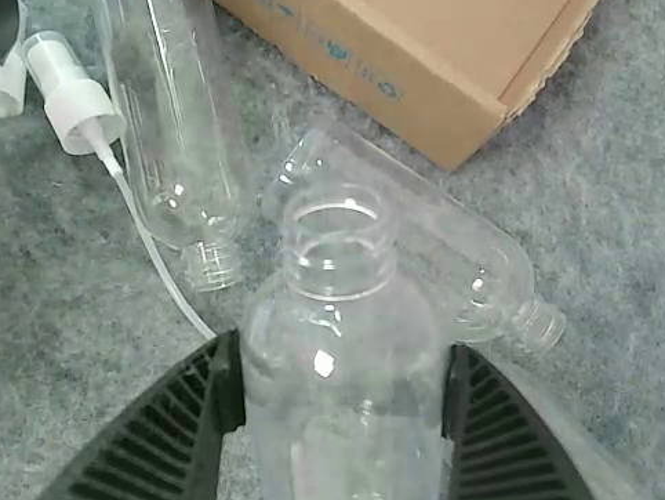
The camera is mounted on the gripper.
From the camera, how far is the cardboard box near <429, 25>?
It's 26.6cm away.
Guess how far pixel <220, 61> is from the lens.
I'd say 24.1cm.
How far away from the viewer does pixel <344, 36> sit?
Close to 21.4cm.
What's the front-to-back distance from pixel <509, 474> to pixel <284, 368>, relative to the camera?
It's 3.8cm farther away.
